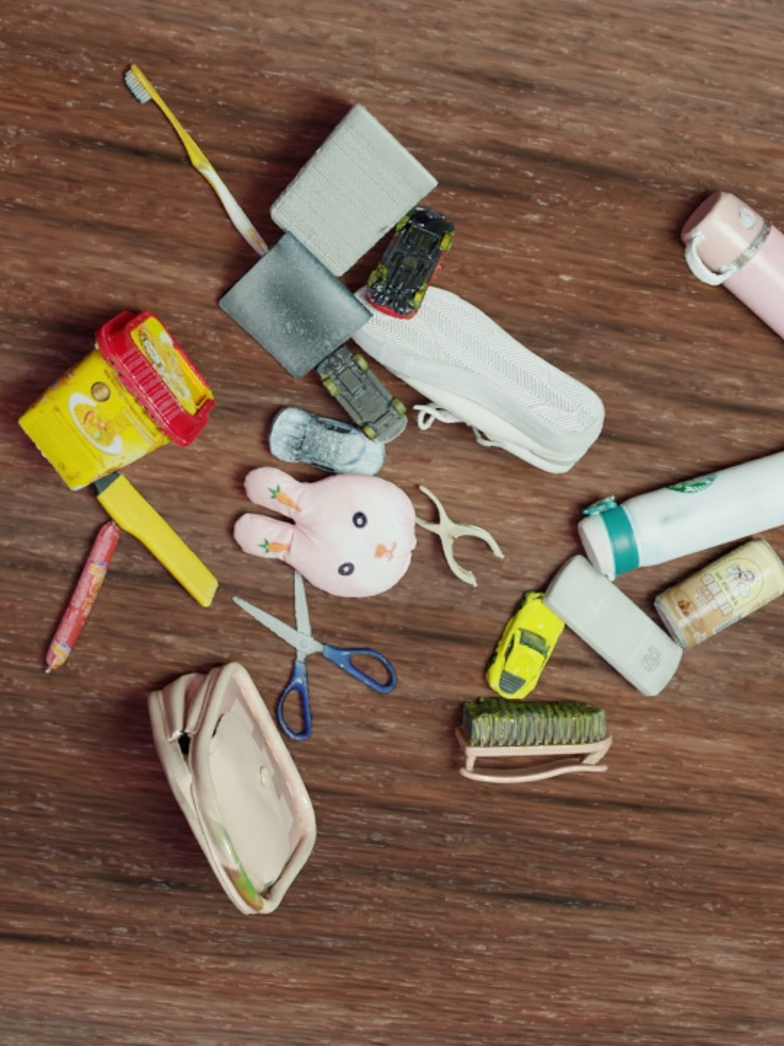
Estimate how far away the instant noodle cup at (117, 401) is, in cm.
110.3
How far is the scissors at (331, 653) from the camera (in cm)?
122.3
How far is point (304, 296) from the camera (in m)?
1.099
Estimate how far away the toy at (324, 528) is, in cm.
117.4
